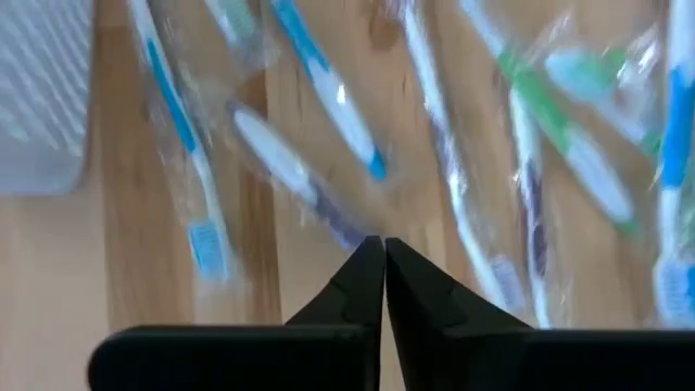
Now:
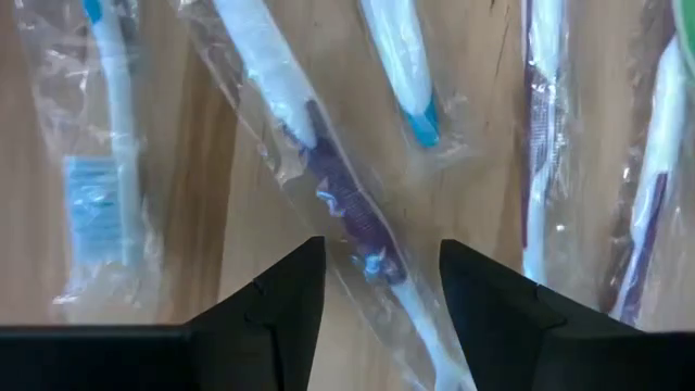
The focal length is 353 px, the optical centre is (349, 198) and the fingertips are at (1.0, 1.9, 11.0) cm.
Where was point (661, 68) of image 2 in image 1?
[510, 101]
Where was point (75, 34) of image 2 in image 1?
[182, 160]
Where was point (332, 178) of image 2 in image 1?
[331, 217]
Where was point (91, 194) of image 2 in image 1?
[205, 244]
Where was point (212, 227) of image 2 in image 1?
[269, 252]
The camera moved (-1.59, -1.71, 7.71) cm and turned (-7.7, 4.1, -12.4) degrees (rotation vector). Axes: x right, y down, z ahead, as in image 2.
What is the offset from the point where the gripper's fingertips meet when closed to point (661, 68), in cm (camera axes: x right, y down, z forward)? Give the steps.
Same point in image 1: (510, 101)
Lens distortion: small
Without the rotation = (510, 101) rotated by (7.7, -4.1, 12.4) degrees = (508, 87)
Shift in x = 508 - 661 = -153 px
Pixels from centre = 508 - 349 = 159 px
Depth = (focal length · move right - pixels from centre · move ahead) / shift = (353 · (-1.59) - 159 · 7.71) / (-153) = (-561.27 - 1225.89) / (-153) = -1787.16 / (-153) = 11.7 cm
Right of the camera ≈ 10.5 cm
Down from the camera ≈ -4.4 cm
Offset = (right, down, depth) - fingertips = (10.5, -4.4, 11.7) - (1.0, 1.9, 11.0) = (9.5, -6.3, 0.7) cm
Between the fingers? no
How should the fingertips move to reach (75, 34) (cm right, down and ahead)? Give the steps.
Same point in image 1: (182, 160)
Lens distortion: small
Without the rotation = (182, 160) rotated by (7.7, -4.1, 12.4) degrees = (163, 68)
Shift in x = 163 - 75 = 88 px
Pixels from centre = 163 - 349 = -186 px
Depth = (focal length · move right - pixels from centre · move ahead) / shift = (353 · (-1.59) - (-186) · 7.71) / 88 = (-561.27 - (-1434.06)) / 88 = 872.79 / 88 = 9.9 cm
Right of the camera ≈ -7.8 cm
Down from the camera ≈ -4.7 cm
Offset = (right, down, depth) - fingertips = (-7.8, -4.7, 9.9) - (1.0, 1.9, 11.0) = (-8.8, -6.6, -1.1) cm
Between the fingers? no
